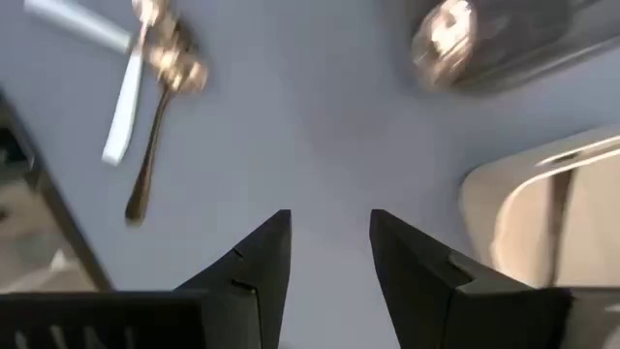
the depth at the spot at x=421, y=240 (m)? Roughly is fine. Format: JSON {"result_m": 0.08}
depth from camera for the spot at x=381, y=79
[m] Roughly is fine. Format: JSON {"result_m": 0.24}
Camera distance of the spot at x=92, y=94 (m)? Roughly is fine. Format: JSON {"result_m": 0.26}
